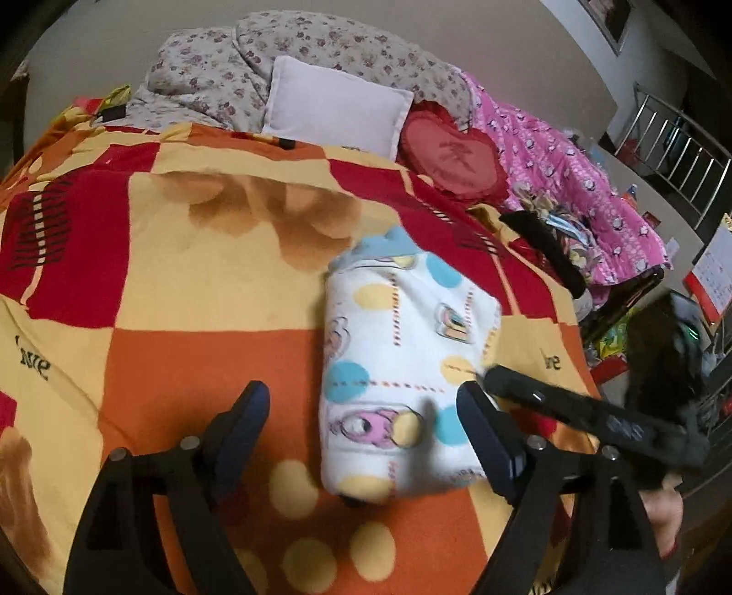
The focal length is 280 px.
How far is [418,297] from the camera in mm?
163

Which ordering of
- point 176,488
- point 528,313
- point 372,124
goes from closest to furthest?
point 176,488 → point 528,313 → point 372,124

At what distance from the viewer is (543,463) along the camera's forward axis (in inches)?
2.44

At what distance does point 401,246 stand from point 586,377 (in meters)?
0.354

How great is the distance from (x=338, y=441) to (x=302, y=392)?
5.6cm

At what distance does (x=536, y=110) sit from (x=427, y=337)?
1.663 metres

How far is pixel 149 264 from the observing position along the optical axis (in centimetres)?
17.2

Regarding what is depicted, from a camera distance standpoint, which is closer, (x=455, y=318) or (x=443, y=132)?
(x=455, y=318)

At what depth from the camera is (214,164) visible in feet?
0.919

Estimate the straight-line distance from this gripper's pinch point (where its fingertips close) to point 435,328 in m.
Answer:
0.057

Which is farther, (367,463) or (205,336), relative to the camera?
(205,336)

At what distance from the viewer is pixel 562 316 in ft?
1.131

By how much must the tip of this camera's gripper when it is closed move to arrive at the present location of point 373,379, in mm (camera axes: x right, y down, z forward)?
(5, 2, 10)

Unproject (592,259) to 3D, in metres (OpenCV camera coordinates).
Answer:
(0.718, -0.152, 0.656)

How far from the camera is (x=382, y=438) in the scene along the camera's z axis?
0.426 feet

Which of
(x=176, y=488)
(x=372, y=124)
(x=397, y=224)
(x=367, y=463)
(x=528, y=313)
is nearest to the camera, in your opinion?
(x=176, y=488)

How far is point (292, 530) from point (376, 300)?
0.143m

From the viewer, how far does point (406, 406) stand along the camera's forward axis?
13.6cm

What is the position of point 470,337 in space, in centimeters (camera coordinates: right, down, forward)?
(7.0, 1.9, 17.4)

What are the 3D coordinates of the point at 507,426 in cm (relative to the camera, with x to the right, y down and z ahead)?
(5.0, 4.1, 8.3)

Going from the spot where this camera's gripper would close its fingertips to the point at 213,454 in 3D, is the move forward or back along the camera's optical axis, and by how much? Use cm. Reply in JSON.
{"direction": "back", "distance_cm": 6.2}

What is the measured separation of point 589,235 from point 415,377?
0.940 meters

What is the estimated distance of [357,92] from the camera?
0.594 meters

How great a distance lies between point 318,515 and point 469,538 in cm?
11.2

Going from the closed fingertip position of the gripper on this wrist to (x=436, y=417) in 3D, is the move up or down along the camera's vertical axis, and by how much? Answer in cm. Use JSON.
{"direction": "down", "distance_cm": 2.3}

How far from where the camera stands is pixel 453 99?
73.9 centimetres

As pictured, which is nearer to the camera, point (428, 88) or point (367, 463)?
point (367, 463)
